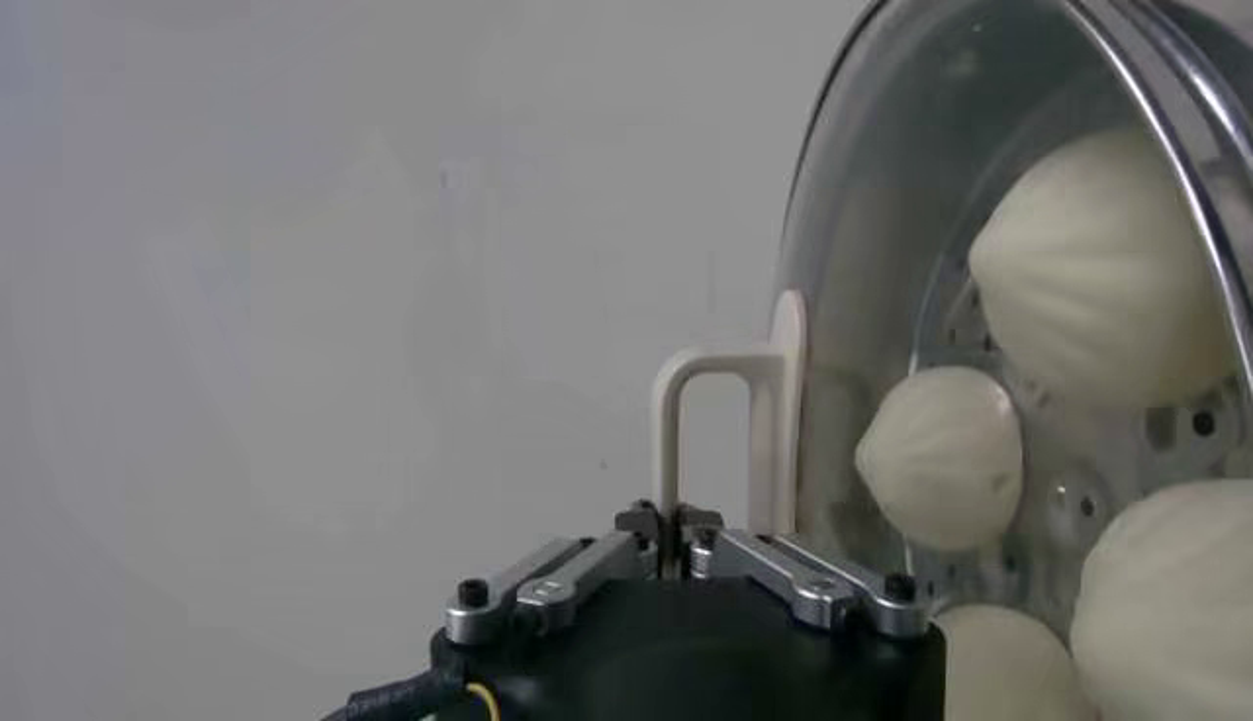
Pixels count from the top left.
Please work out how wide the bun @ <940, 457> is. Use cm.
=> roughly 7 cm
